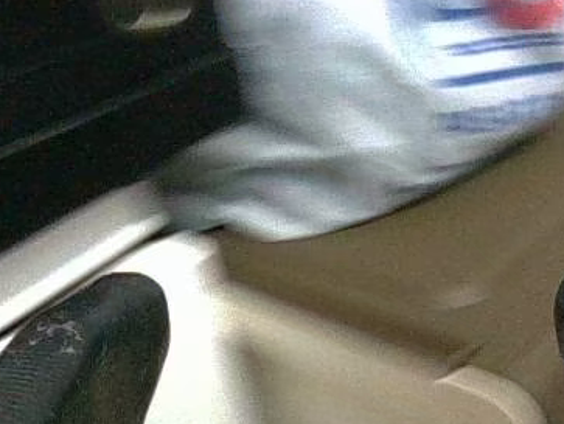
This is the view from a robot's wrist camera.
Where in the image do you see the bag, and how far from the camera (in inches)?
(401,34), 12.2 inches
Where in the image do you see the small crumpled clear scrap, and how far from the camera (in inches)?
no small crumpled clear scrap in view
